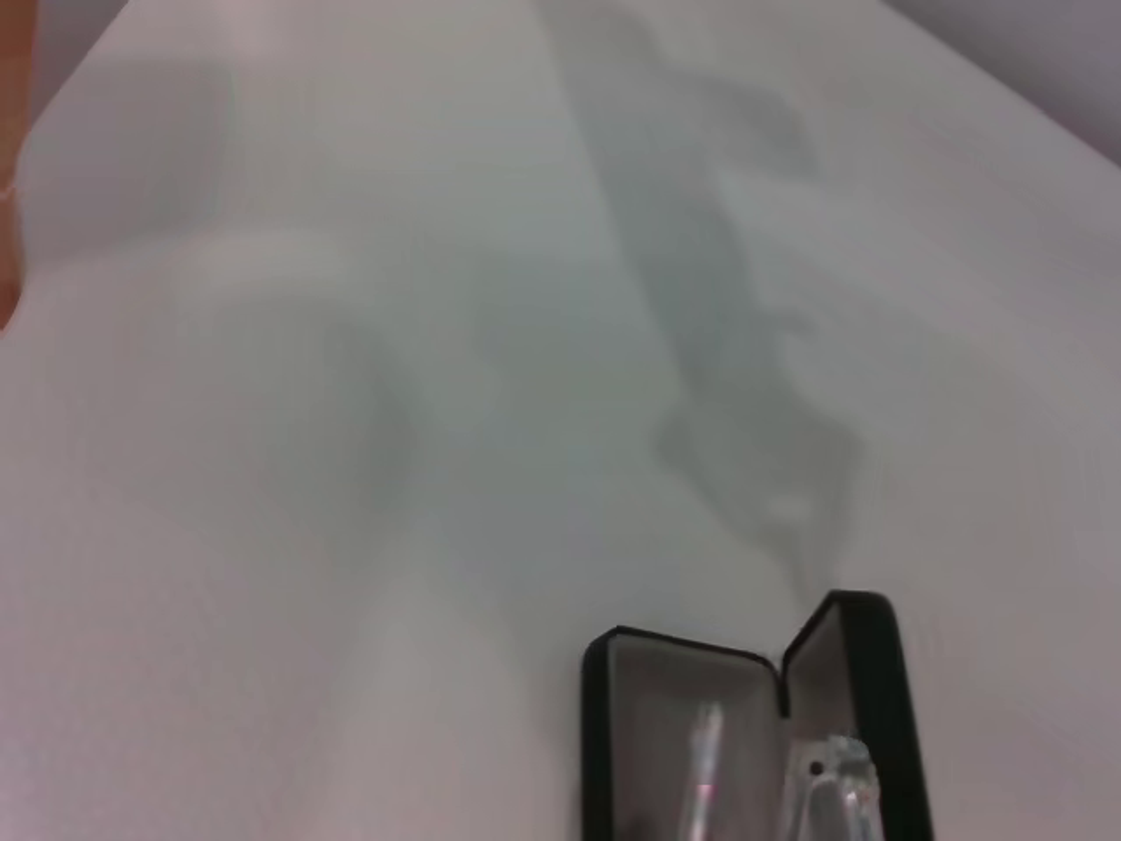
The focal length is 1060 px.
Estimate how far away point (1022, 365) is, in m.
0.533
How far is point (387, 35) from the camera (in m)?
0.425
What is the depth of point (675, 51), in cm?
52.3
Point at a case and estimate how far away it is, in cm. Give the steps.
Location: (838, 684)
Edges: (582, 715), (913, 715)
Apparent size = 913 - 582 = 331 px
Physical size ≈ 9.5 cm
Depth = focal length · physical size / apparent size = 1060 · 9.5 / 331 = 30.4 cm
